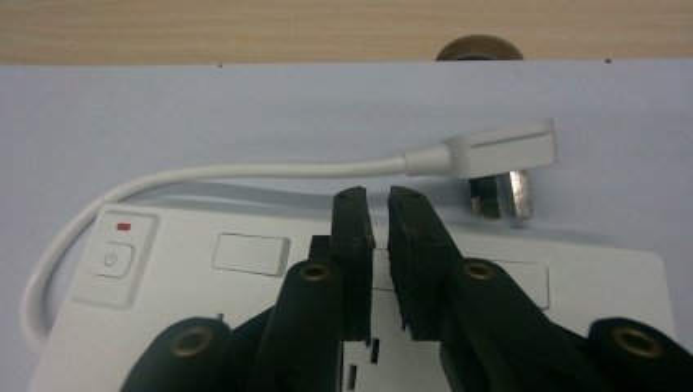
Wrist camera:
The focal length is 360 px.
Which object, the power button at (111, 258) or the plug at (487, 159), has more distance to the camera?
a) the plug
b) the power button
b) the power button
